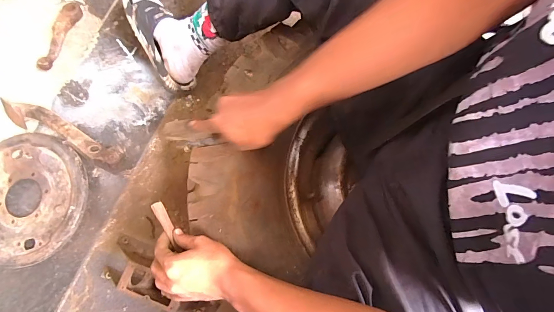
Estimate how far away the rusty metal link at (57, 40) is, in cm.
79.1
